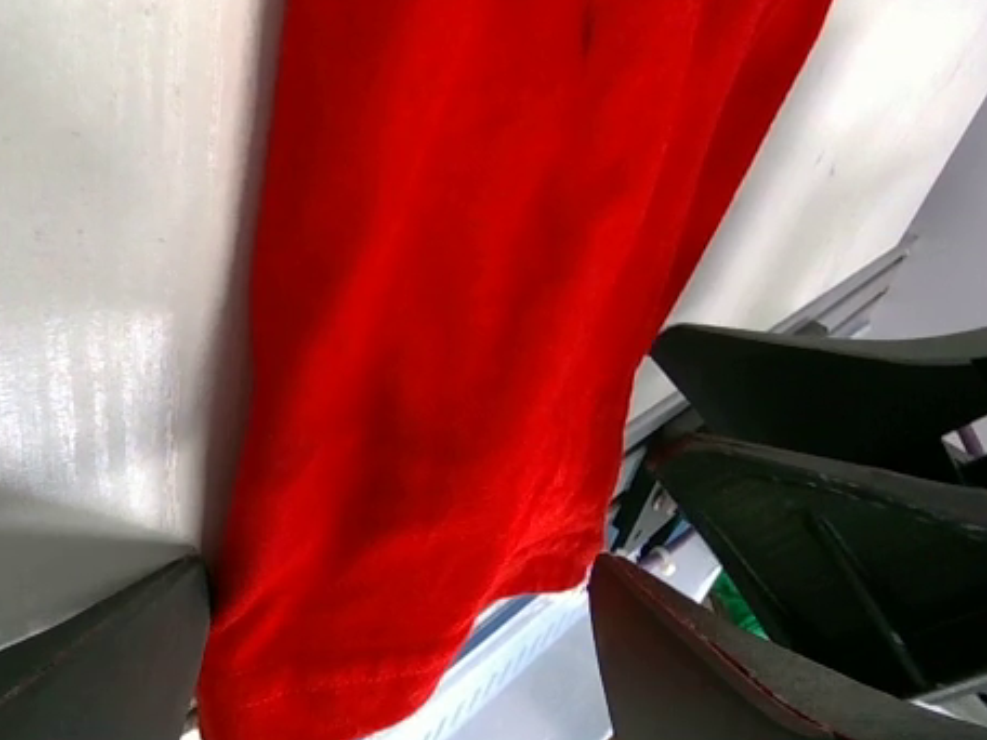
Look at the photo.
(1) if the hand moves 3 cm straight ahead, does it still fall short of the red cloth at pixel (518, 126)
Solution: yes
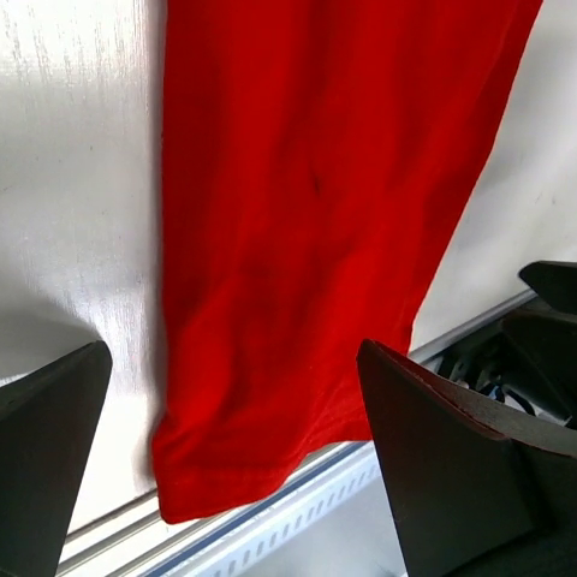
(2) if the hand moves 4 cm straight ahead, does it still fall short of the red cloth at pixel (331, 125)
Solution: yes
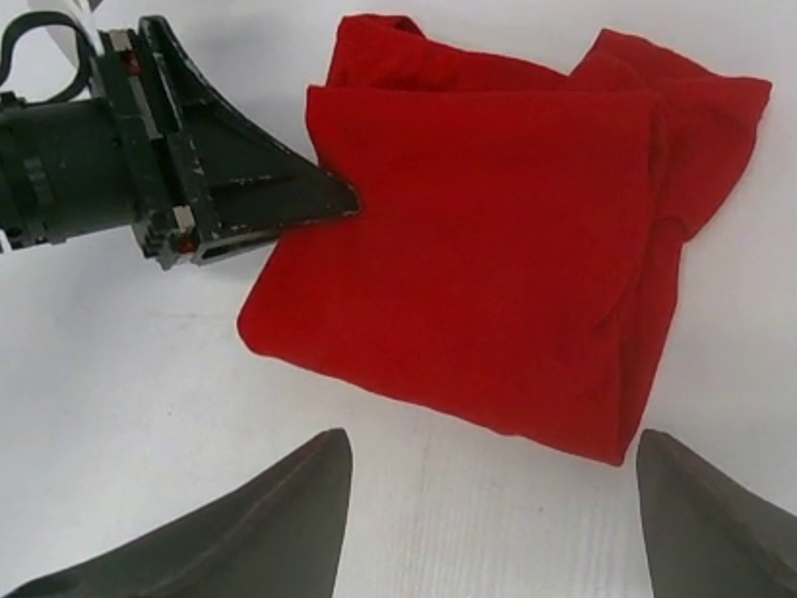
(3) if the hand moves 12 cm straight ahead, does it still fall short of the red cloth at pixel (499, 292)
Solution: yes
